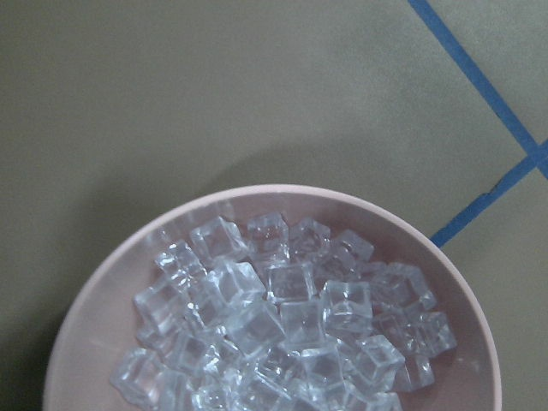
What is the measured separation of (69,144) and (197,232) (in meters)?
0.119

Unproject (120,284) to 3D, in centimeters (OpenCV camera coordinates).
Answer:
(-7.7, 4.0, 19.7)

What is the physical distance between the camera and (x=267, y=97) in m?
0.265

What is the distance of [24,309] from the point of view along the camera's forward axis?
0.260 meters

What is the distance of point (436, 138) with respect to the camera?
272 millimetres

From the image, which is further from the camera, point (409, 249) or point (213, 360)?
point (213, 360)

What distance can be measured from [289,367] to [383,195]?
0.422 feet

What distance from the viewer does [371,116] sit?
0.269 meters

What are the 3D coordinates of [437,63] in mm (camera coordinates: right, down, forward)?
(111, -96, 270)

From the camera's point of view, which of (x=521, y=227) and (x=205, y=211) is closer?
(x=205, y=211)

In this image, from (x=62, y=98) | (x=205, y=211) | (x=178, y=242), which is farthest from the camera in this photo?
(x=62, y=98)

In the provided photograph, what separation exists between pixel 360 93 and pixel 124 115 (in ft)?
0.517

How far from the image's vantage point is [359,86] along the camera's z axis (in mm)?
268

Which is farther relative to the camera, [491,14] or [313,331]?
[491,14]

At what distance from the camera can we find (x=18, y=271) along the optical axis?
260 mm

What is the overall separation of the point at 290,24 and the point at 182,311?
0.640ft

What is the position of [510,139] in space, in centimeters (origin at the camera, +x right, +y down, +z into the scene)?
(16.4, -4.5, 27.5)

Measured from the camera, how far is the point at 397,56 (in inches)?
10.58

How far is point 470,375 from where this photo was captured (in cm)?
19.5

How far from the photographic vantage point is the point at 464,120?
0.273 meters

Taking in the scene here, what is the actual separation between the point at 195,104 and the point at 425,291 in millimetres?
181

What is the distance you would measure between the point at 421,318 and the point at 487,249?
0.102 m

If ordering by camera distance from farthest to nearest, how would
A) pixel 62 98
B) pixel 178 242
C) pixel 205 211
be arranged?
pixel 62 98 > pixel 178 242 > pixel 205 211
